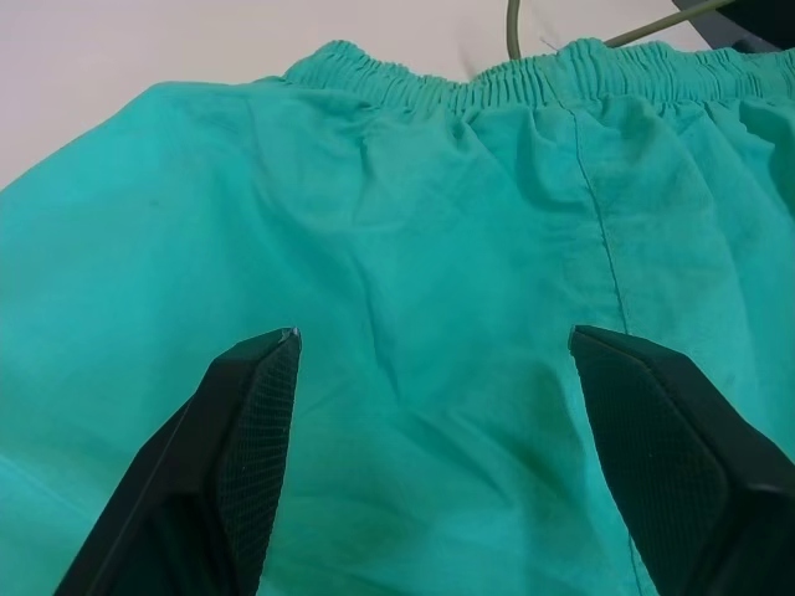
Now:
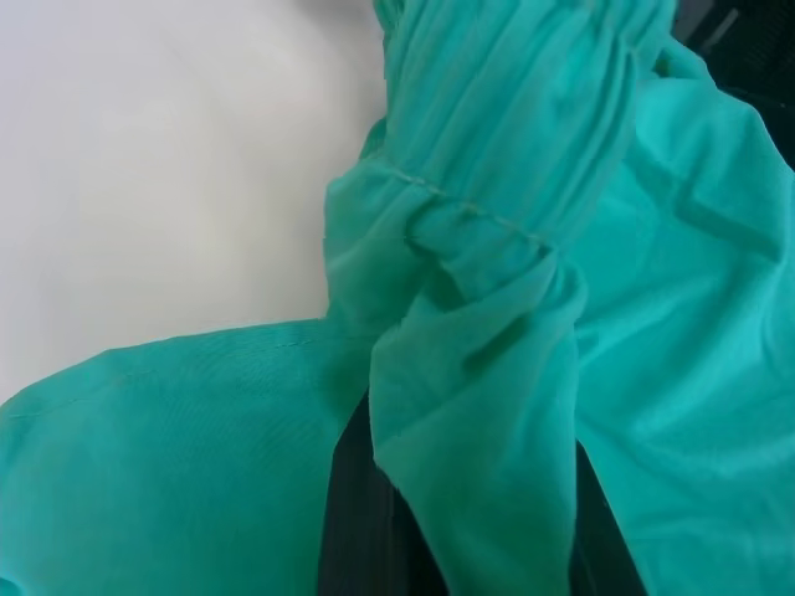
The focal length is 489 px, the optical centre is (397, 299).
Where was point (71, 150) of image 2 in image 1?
[240, 47]
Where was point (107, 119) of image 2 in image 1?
[280, 34]
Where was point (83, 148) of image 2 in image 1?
[251, 48]
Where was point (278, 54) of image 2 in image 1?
[451, 29]
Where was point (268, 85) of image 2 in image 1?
[432, 48]
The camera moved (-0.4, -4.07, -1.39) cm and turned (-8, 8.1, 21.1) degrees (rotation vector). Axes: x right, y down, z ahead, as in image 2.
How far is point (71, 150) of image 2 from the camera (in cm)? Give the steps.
In image 1: (240, 47)
Lens distortion: small
Corrected for the turn = (240, 47) rotated by (8, -8.1, -21.1) degrees = (35, 33)
Disparity in y = 33 - 150 = -117 px
Pixels from centre = 33 - 299 = -266 px
Depth = (focal length * move down - pixels from centre * move ahead) / disparity = (489 * (-4.07) - (-266) * (-1.39)) / (-117) = (-1990.23 - 369.74) / (-117) = -2359.97 / (-117) = 20.2 cm
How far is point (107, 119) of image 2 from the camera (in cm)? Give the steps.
In image 1: (280, 34)
Lens distortion: small
Corrected for the turn = (280, 34) rotated by (8, -8.1, -21.1) degrees = (74, 4)
Disparity in y = 4 - 119 = -115 px
Pixels from centre = 4 - 299 = -295 px
Depth = (focal length * move down - pixels from centre * move ahead) / disparity = (489 * (-4.07) - (-295) * (-1.39)) / (-115) = (-1990.23 - 410.05) / (-115) = -2400.28 / (-115) = 20.9 cm
